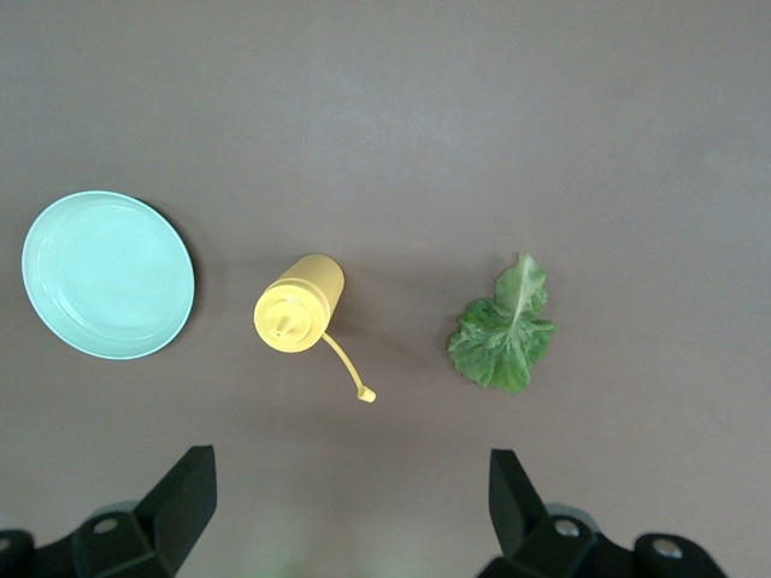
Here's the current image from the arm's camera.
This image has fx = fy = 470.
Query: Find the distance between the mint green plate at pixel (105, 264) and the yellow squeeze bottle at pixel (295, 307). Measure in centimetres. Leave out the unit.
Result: 30.8
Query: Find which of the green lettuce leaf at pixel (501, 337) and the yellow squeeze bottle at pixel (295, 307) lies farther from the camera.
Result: green lettuce leaf
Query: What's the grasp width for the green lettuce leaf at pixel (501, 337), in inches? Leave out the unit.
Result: 4.1
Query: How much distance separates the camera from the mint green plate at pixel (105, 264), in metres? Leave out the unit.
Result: 0.550
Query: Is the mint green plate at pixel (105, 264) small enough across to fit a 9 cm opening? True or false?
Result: false
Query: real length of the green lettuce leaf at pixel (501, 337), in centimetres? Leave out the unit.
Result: 15.9
